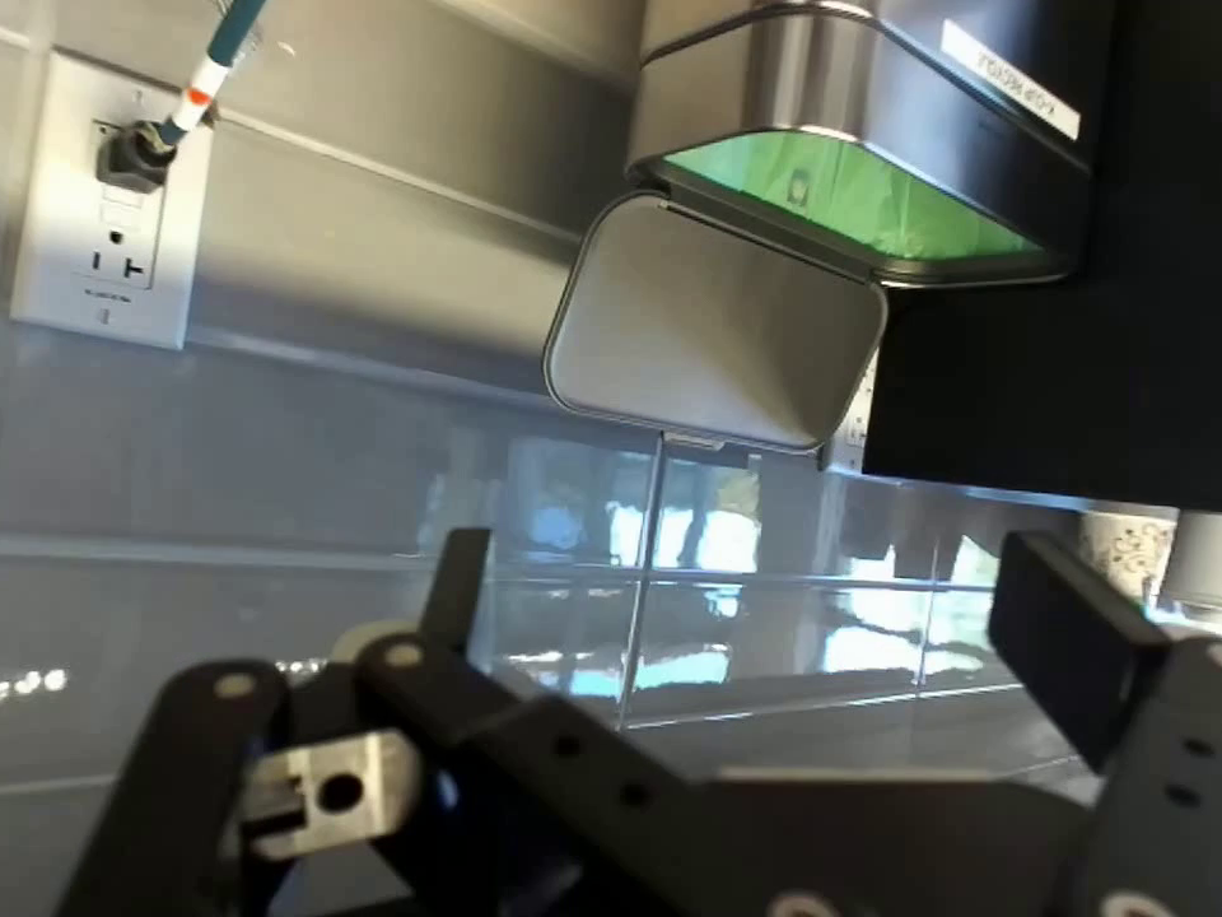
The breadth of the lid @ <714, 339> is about 11.5 cm.
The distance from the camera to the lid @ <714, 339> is 50.6 cm.
